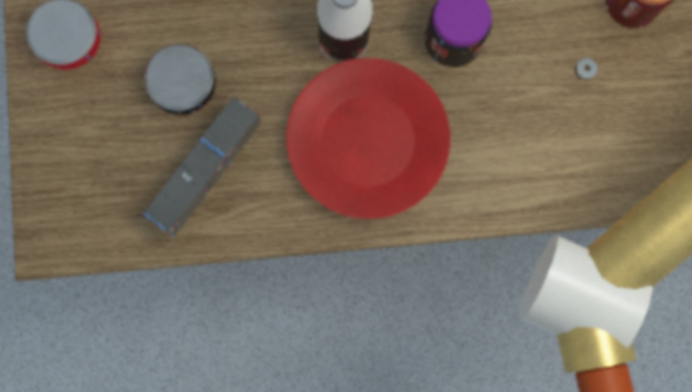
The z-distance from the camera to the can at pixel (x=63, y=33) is 120.0 centimeters.
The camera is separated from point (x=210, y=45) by 123.7 centimeters.
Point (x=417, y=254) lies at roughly 185.2 centimeters from the camera.
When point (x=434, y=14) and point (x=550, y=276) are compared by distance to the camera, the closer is point (x=550, y=276).
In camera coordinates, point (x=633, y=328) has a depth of 92.4 centimeters.
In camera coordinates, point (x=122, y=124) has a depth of 121.9 centimeters.
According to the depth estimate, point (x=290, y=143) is 119.6 centimeters from the camera.
